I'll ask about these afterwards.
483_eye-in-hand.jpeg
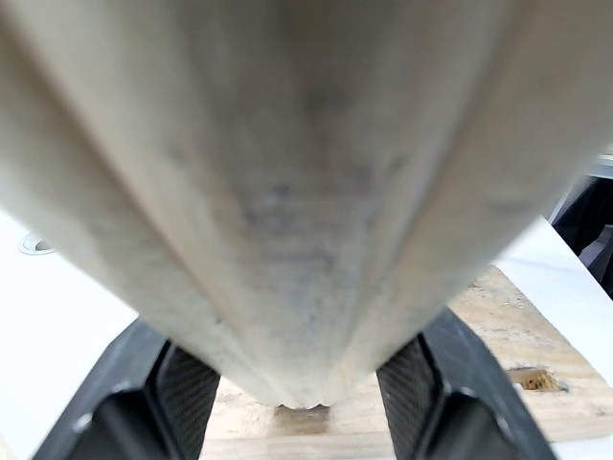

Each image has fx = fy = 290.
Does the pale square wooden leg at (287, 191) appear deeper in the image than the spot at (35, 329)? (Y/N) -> N.
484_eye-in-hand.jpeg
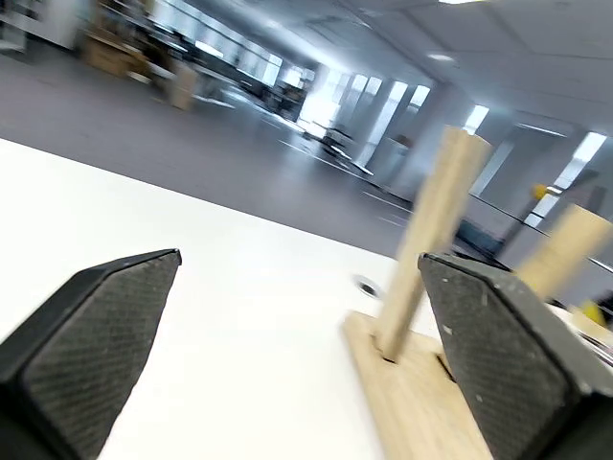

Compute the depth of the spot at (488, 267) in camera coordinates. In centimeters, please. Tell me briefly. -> 7.1 centimeters from the camera.
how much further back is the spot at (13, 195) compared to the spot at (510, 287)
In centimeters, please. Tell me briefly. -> 21.5 centimeters behind.
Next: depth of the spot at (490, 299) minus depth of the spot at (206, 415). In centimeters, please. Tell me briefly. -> -13.4 centimeters.
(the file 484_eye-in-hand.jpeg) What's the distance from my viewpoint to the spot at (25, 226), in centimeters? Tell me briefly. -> I'd say 25.5 centimeters.
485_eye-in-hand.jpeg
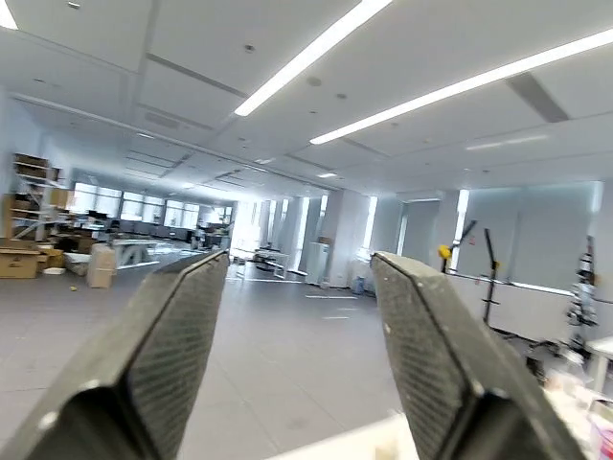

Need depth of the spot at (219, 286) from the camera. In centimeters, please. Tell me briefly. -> Close to 9.0 centimeters.
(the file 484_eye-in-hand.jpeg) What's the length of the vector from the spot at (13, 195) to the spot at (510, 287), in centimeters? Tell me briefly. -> My estimate is 39.6 centimeters.
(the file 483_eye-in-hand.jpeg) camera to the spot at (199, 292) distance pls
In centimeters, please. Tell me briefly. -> Estimated at 4.9 centimeters.
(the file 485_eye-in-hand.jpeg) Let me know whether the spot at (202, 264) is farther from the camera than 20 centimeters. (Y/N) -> N.
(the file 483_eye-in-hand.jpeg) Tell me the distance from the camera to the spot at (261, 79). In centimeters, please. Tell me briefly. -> Somewhere near 2.8 centimeters.
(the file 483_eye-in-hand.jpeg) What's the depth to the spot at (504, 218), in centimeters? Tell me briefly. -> The spot at (504, 218) sits about 4.0 centimeters away.
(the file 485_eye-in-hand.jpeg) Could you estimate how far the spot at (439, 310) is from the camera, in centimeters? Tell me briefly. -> Somewhere near 6.1 centimeters.
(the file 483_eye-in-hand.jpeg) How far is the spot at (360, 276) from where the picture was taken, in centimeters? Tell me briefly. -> The camera is 4.7 centimeters from the spot at (360, 276).
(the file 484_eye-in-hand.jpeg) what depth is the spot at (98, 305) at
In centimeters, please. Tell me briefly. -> The camera is 6.0 centimeters from the spot at (98, 305).
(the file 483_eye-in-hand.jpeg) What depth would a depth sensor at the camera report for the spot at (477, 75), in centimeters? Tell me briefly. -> 3.0 centimeters.
